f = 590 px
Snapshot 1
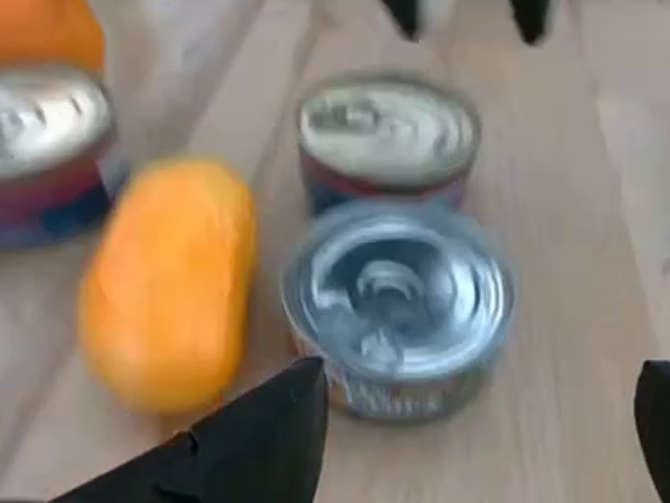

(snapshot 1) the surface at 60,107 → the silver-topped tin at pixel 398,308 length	0.176 m
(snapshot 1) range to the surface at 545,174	0.310 m
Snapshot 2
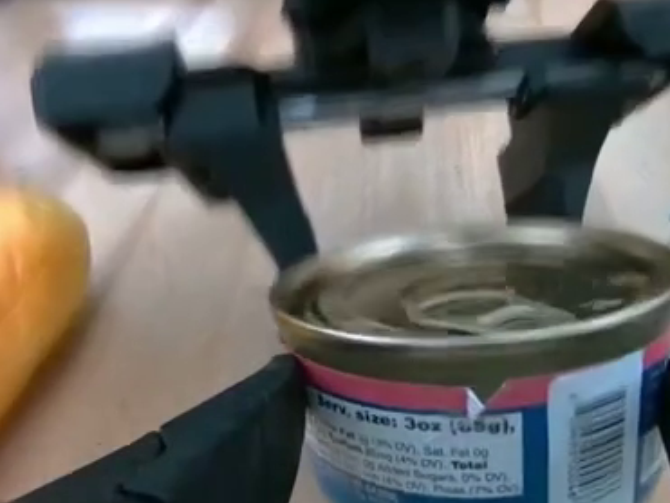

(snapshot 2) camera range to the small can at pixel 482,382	0.086 m
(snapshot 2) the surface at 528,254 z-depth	0.126 m
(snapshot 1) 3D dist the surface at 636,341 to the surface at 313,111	0.177 m
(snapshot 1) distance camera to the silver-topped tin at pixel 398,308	0.205 m
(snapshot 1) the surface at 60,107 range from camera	0.275 m
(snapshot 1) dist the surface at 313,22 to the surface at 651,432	0.392 m
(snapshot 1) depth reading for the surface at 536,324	0.240 m
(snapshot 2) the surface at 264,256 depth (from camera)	0.217 m
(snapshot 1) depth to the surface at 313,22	0.426 m
